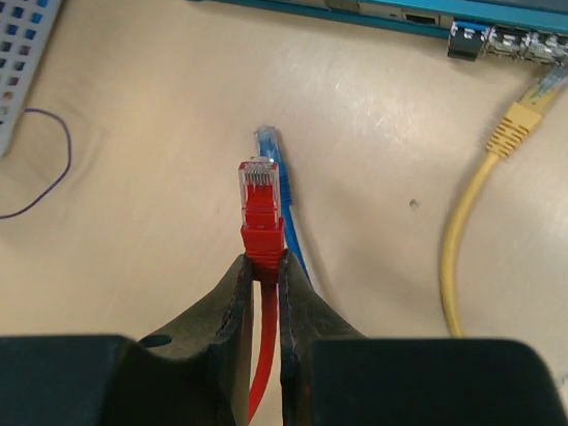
Input: What's the distance from my viewpoint to pixel column 29, row 82?
Output: 262 millimetres
Input: What distance separates pixel column 350, row 72 from the camera?
Output: 201 millimetres
Input: Which one is more in the foreground, pixel column 207, row 226 or pixel column 211, row 331?
Output: pixel column 211, row 331
Input: What's the range from the camera to pixel column 509, row 312?
Output: 188 millimetres
Input: Report the depth value at pixel column 557, row 344.
Output: 182 millimetres
